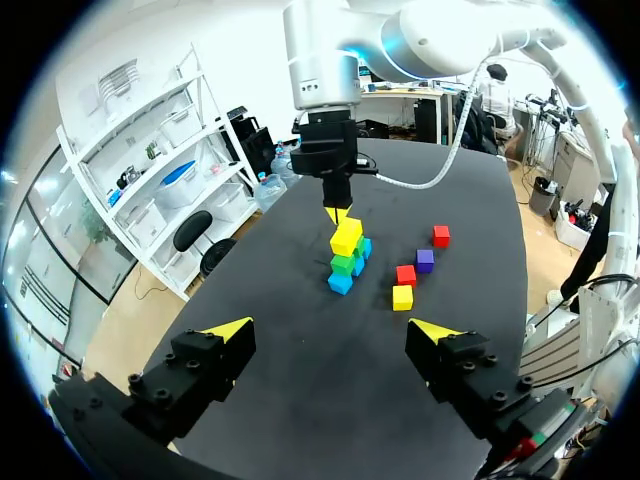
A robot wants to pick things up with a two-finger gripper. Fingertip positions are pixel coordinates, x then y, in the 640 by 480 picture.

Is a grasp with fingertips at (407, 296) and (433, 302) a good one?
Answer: No

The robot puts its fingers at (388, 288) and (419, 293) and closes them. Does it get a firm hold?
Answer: Yes

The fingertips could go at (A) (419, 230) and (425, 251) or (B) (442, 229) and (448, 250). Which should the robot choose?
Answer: B

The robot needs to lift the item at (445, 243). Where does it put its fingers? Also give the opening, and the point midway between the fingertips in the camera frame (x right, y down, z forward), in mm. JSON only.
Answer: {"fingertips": [[427, 239], [451, 240]], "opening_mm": 52, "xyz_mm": [221, -10, 383]}

